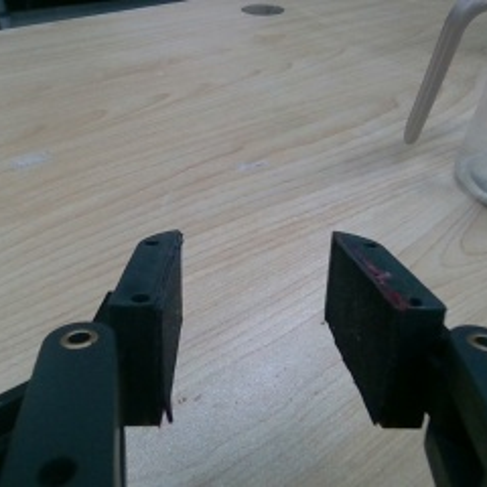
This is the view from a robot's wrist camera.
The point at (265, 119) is 0.000 m above the tabletop.
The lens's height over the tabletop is 0.132 m.
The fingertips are 0.051 m off the tabletop.
